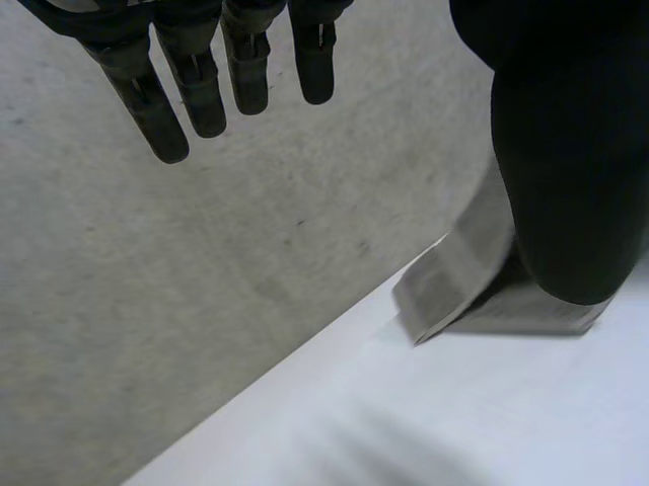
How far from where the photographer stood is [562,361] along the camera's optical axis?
259mm

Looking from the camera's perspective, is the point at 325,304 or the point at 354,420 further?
the point at 325,304

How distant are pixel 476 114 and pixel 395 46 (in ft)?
0.73

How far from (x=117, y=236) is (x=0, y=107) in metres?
0.23

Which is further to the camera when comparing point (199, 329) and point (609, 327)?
point (199, 329)

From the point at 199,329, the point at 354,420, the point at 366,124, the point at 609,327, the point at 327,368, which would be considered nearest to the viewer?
the point at 609,327

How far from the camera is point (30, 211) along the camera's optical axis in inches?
20.88

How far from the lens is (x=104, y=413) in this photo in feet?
1.75

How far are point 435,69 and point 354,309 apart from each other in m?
0.53

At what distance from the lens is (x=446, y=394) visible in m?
0.30

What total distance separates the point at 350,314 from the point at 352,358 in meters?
0.18

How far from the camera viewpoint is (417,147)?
774mm

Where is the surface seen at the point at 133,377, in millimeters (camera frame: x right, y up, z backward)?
(-268, -183, -551)

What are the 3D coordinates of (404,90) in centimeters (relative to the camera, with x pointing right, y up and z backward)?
(15.4, 30.7, -77.9)

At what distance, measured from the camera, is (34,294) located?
52.1 cm

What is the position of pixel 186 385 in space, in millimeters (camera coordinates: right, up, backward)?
(-202, -202, -574)

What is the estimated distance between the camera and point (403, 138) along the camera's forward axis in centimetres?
76.4

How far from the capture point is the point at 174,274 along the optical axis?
0.59 meters

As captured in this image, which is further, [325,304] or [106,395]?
[325,304]

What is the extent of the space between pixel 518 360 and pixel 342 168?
19.33 inches

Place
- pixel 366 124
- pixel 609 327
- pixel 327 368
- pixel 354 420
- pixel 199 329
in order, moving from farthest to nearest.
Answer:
pixel 366 124
pixel 199 329
pixel 327 368
pixel 354 420
pixel 609 327

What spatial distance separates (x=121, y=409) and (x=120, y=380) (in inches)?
1.56

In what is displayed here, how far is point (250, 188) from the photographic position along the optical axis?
2.114ft
